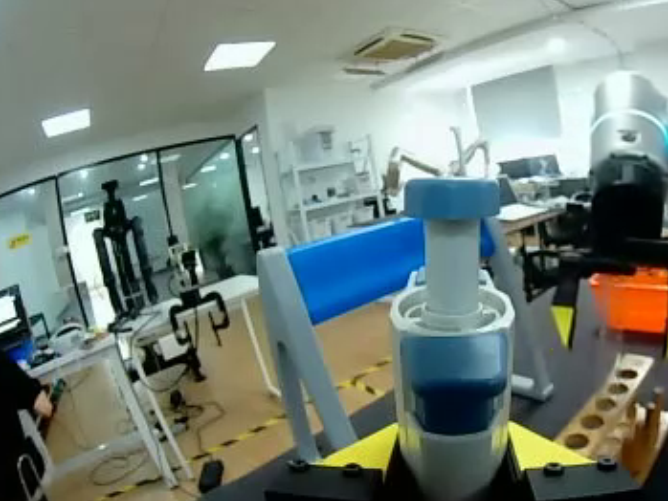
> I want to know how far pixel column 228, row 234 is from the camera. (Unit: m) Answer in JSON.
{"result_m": 6.188}
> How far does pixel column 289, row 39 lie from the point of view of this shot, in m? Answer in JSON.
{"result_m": 3.580}
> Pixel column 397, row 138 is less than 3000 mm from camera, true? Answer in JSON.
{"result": false}
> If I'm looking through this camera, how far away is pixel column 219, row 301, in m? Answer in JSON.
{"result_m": 1.736}
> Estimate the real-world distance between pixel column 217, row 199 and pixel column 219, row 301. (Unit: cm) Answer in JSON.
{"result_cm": 465.4}
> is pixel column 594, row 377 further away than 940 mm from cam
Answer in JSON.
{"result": false}
